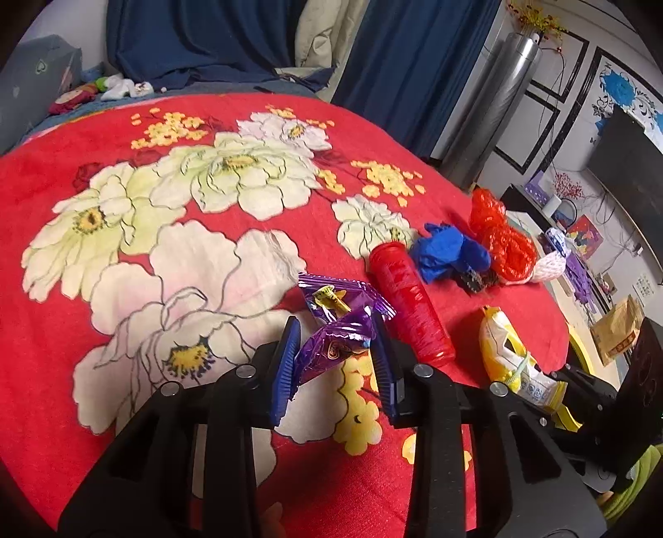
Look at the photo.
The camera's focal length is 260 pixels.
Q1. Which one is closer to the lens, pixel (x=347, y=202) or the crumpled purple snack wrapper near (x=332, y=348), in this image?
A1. The crumpled purple snack wrapper near (x=332, y=348) is in front.

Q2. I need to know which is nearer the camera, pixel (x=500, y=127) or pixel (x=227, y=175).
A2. pixel (x=227, y=175)

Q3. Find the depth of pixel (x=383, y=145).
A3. Roughly 41.5 cm.

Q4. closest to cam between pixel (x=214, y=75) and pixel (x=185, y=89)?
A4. Pixel (x=185, y=89) is closest.

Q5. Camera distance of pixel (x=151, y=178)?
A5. It's roughly 18.1 cm from the lens.

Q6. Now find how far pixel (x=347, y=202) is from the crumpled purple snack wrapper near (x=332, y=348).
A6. The distance is about 17.0 cm.

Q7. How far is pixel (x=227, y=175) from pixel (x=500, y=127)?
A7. approx 249.9 cm

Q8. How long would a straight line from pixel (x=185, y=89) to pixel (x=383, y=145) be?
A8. roughly 95.5 cm

